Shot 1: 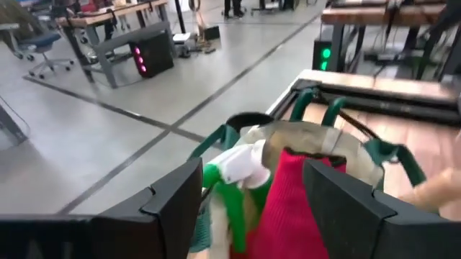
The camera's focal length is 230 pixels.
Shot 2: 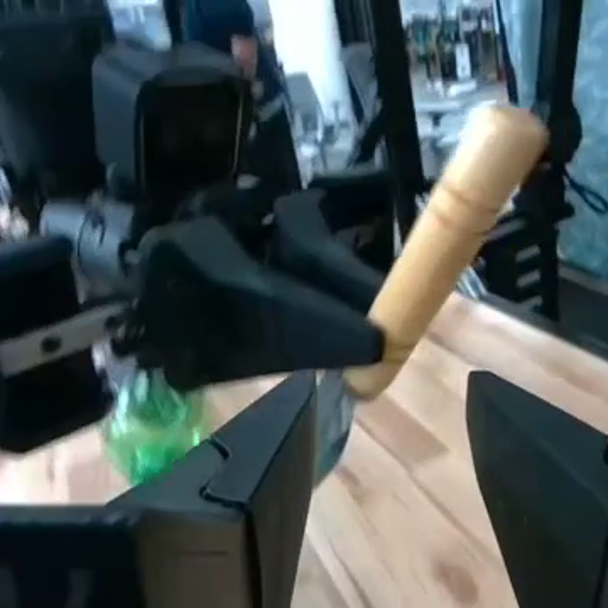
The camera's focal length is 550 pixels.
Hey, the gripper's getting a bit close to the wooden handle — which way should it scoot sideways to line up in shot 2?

Right

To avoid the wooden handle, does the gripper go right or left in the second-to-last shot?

Left

